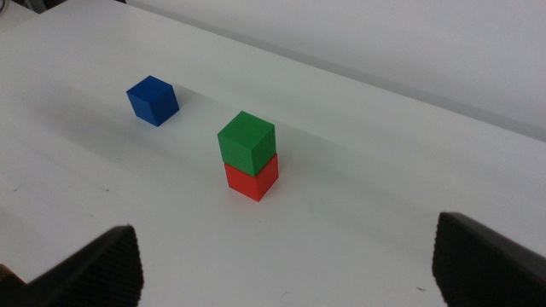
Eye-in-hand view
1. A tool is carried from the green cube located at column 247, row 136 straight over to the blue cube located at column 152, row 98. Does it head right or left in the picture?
left
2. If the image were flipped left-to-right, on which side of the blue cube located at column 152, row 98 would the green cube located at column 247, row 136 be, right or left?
left
